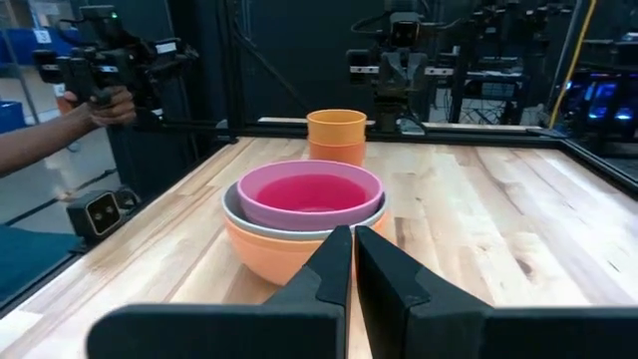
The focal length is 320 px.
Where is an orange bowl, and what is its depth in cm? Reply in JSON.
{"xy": [349, 154], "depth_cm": 42.3}
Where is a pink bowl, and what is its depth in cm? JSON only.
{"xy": [300, 194], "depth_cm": 40.4}
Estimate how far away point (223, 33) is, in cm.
70.0
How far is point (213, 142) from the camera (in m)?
0.774
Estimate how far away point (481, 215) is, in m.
0.448
